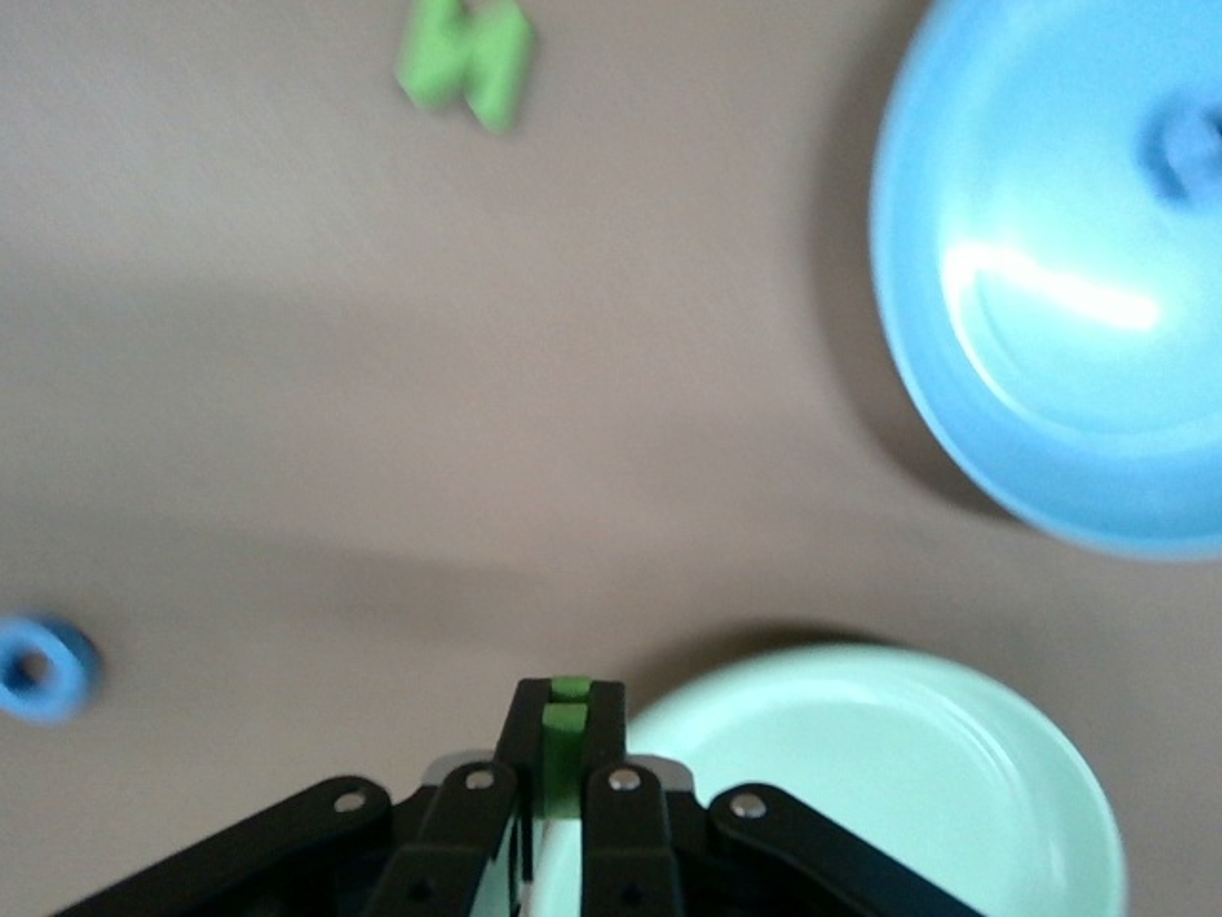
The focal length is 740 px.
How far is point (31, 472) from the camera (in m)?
0.231
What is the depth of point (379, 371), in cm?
23.0
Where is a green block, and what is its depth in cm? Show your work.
Position in the image: (461, 52)
Opposite edges: (404, 38), (527, 73)
Apparent size = sqrt((527 - 404)**2 + (73 - 38)**2) = 128 px
True size ~ 3.7 cm
Distance = focal length * true size / apparent size = 740 * 3.7 / 128 = 21.4 cm
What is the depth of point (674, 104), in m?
0.217
